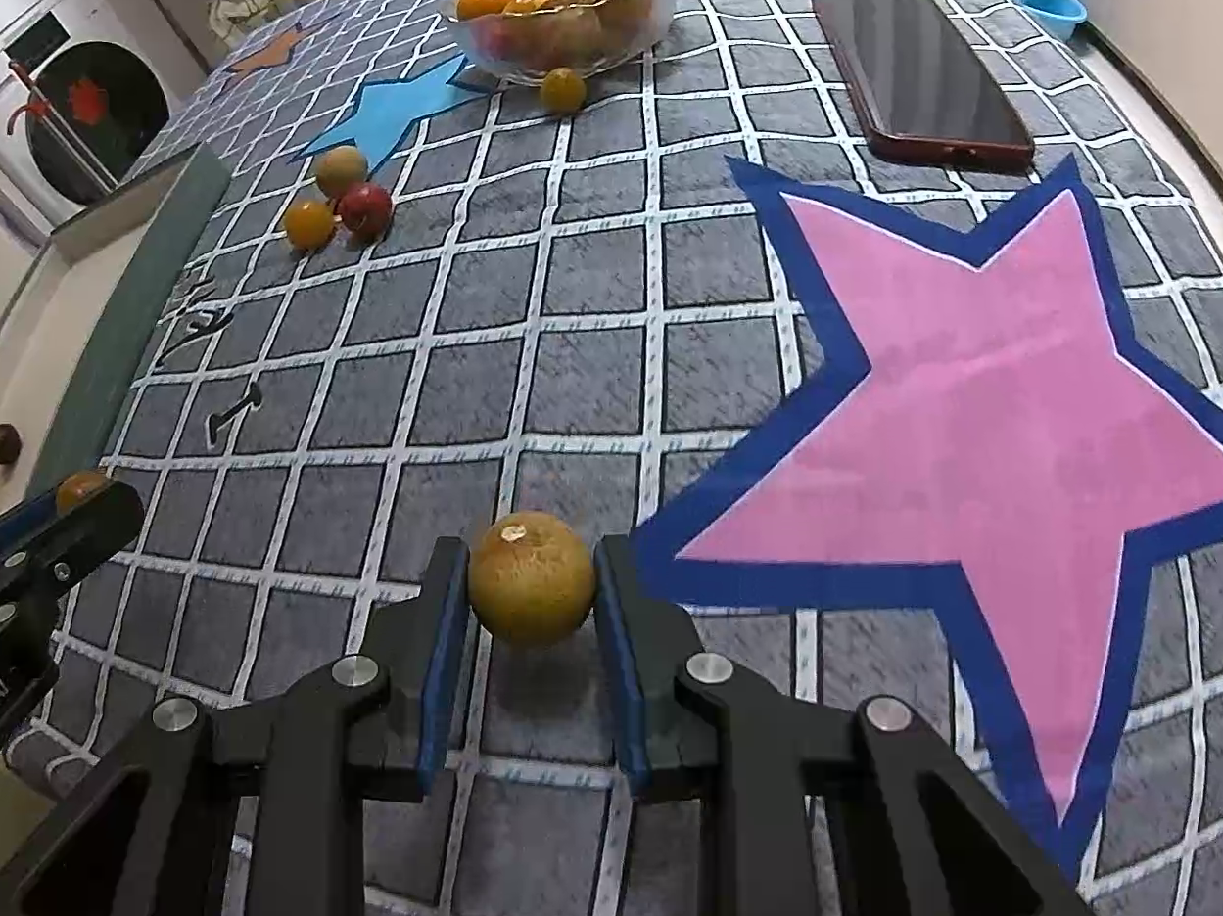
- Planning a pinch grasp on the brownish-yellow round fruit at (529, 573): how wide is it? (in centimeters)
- 2.4 cm.
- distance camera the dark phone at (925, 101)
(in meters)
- 0.182 m.
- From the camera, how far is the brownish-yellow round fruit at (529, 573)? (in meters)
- 0.106 m.
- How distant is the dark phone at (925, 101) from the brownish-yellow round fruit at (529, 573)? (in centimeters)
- 23.6 cm.
